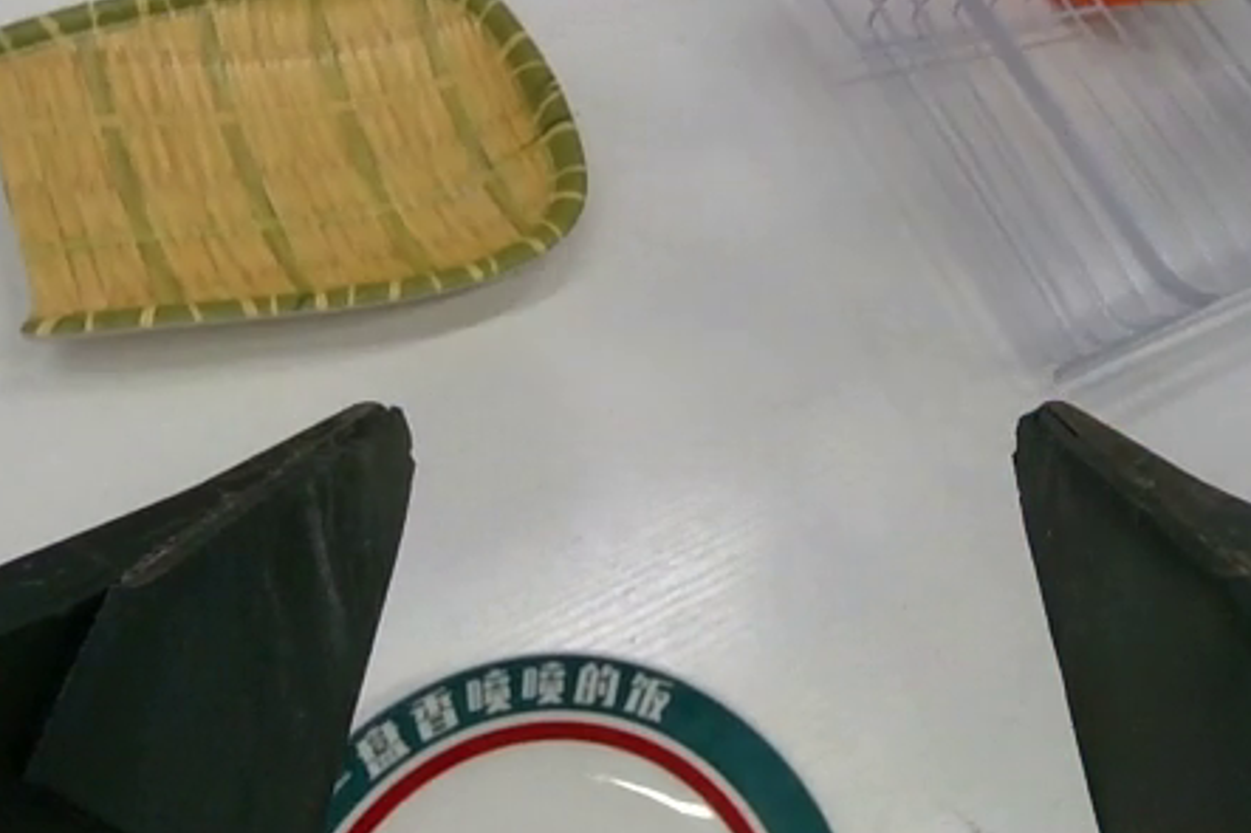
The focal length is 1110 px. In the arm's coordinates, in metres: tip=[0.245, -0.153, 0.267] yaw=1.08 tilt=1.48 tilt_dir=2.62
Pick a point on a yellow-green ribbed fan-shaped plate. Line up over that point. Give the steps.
Yellow-green ribbed fan-shaped plate: at (272, 145)
Spot straight below the gripper: (477, 767)
Gap right in the image ~ -0.110 m
Gap up in the image ~ 0.225 m
Image right, in the arm's axes = (cos(yaw), sin(yaw)) = (cos(1.08), sin(1.08)) = (0.471, 0.882)
Image up, in the arm's axes = (-sin(yaw), cos(yaw)) = (-0.882, 0.471)
Move = gap right * image right + gap up * image up = -0.110 * (0.471, 0.882) + 0.225 * (-0.882, 0.471) = (-0.250, 0.009) m
Target = tip + move = (0.245, -0.153) + (-0.250, 0.009) = (-0.005, -0.144) m
Distance to move = sqrt((-0.250)**2 + 0.009**2) = 0.250 m
Lined up before moving (within 0.02 m)? 0.250 >= 0.02, so no
